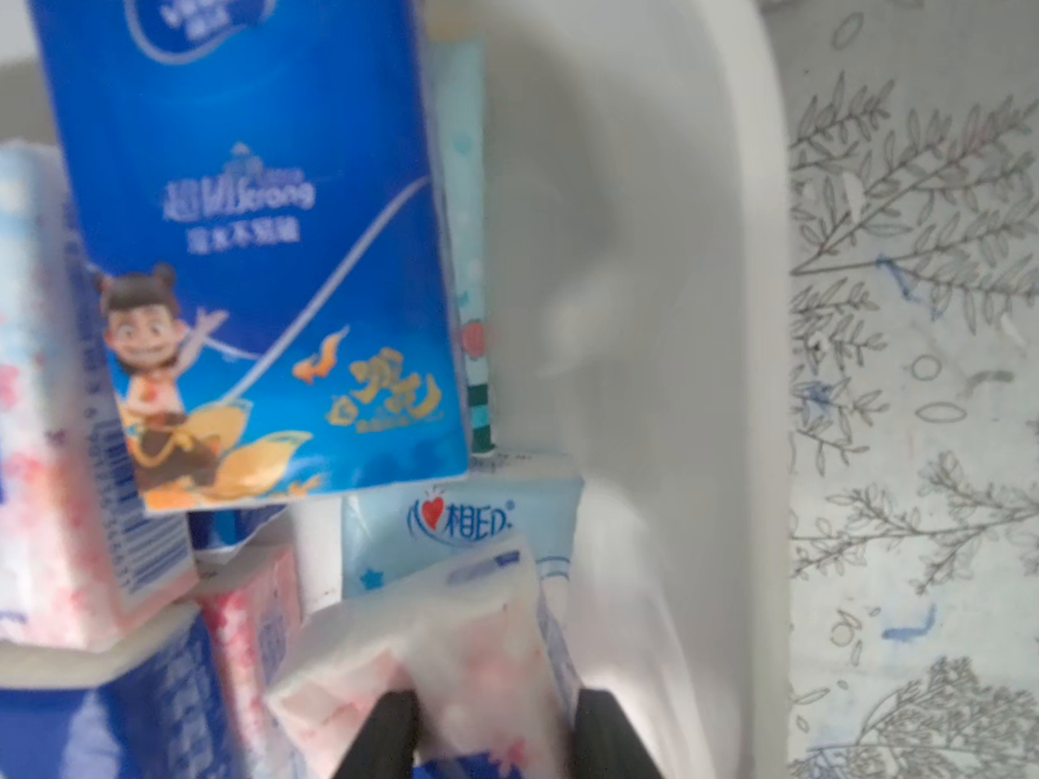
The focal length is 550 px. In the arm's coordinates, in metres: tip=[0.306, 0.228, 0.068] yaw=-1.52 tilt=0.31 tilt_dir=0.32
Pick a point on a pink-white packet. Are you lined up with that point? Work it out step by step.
Pink-white packet: at (449, 646)
Spot straight below the gripper: (498, 721)
Gap right in the image ≈ -0.007 m
Gap up in the image ≈ 0.017 m
Image right, in the arm's axes = (cos(yaw), sin(yaw)) = (cos(-1.52), sin(-1.52)) = (0.051, -0.999)
Image up, in the arm's axes = (-sin(yaw), cos(yaw)) = (0.999, 0.051)
Move = gap right * image right + gap up * image up = -0.007 * (0.051, -0.999) + 0.017 * (0.999, 0.051) = (0.017, 0.008) m
Target = tip + move = (0.306, 0.228) + (0.017, 0.008) = (0.323, 0.236) m
Length of the move = sqrt(0.017^2 + 0.008^2) = 0.019 m
Lined up (within 0.02 m)? 0.019 < 0.02, so yes
